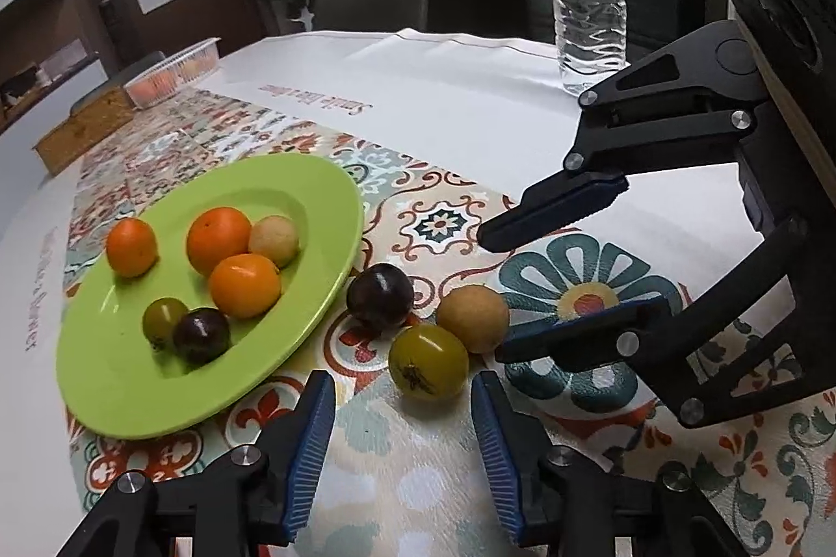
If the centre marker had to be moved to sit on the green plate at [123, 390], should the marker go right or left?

left

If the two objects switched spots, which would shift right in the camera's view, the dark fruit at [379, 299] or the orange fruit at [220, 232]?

the orange fruit

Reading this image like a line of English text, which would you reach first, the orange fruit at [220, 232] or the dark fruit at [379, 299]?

the orange fruit

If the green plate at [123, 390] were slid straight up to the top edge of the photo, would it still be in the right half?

no

